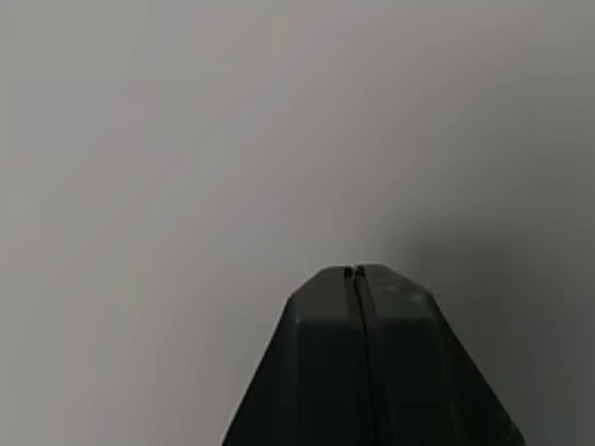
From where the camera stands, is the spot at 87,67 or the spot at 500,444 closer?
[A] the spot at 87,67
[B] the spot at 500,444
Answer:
B
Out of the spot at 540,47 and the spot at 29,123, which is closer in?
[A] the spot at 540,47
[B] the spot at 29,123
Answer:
A
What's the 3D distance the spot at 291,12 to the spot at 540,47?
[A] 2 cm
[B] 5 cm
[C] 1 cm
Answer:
B
